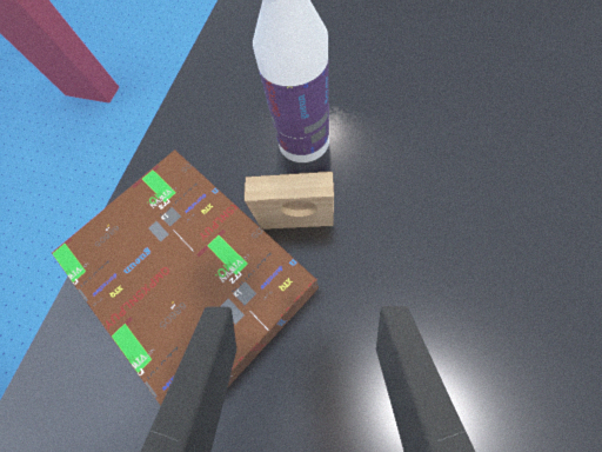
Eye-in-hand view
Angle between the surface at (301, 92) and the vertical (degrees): 0
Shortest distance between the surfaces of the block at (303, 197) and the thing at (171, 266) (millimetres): 5
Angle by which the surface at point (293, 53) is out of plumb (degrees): 26
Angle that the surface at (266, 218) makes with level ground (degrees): 90
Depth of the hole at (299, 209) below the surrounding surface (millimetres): 7
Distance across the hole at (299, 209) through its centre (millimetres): 36
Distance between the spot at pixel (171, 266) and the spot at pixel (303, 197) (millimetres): 144
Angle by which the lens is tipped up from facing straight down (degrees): 22
